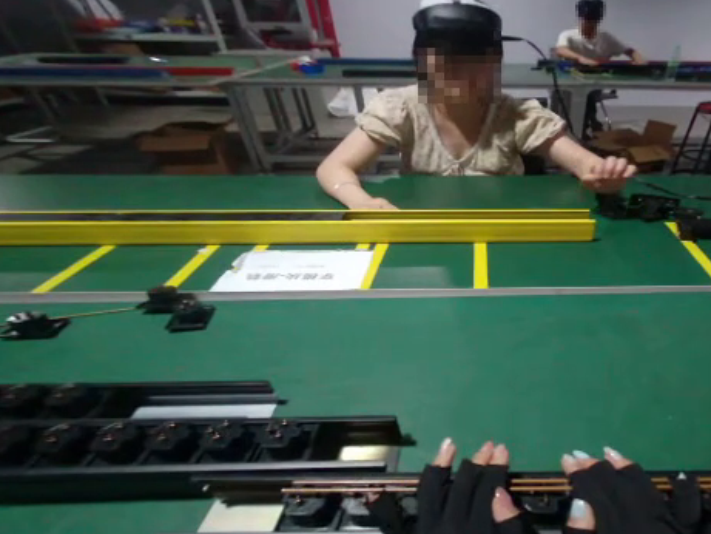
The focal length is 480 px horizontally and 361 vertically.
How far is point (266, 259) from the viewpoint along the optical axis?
0.892 metres

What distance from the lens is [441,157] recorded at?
1.207 m

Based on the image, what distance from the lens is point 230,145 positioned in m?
3.902

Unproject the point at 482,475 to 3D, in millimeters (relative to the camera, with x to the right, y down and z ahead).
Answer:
(86, 194, 324)

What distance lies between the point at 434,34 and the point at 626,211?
60.3 cm

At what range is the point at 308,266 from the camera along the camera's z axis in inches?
33.17

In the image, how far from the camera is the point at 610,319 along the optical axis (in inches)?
22.98

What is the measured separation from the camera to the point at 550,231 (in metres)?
0.791

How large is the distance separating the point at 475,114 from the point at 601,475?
42.34 inches

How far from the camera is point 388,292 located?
74.4cm

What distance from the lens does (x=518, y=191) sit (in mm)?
1084

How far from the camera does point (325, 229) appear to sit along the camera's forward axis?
34.39 inches

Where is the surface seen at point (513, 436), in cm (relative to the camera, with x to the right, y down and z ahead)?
(15.1, 22.3, 45.0)

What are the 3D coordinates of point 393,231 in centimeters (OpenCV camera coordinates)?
(6.7, -8.1, 85.8)
